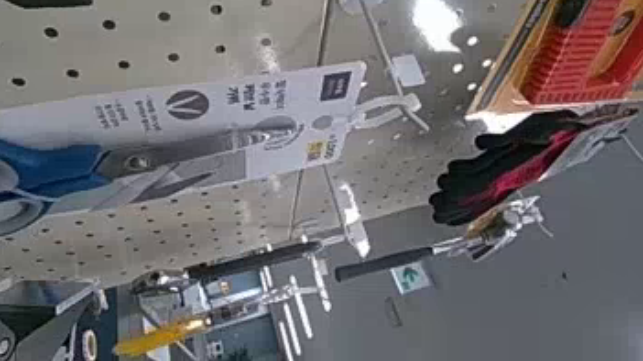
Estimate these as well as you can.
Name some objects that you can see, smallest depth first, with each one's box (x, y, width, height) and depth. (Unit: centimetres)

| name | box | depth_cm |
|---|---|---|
| black-handled tool | [130, 240, 194, 57] | 29.5 |
| black and red glove | [429, 110, 159, 115] | 35.4 |
| green exit sign | [390, 262, 42, 33] | 262.0 |

